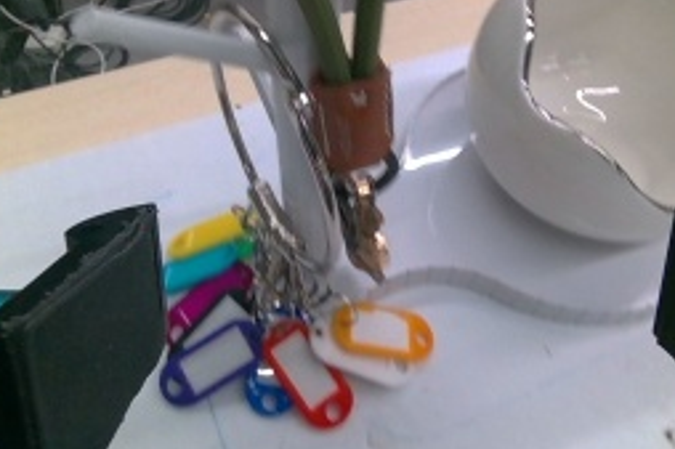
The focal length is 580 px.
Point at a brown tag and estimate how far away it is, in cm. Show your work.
Position in the image: (354, 104)
Edges: (314, 121), (390, 116)
Apparent size = sqrt((390 - 314)^2 + (121 - 116)^2) = 76 px
True size ≈ 2.2 cm
Distance from the camera = focal length * true size / apparent size = 580 * 2.2 / 76 = 16.8 cm
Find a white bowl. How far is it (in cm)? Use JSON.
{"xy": [633, 78], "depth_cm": 29.0}
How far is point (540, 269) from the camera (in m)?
0.266
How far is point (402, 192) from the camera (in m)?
0.288
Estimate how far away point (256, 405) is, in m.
0.237
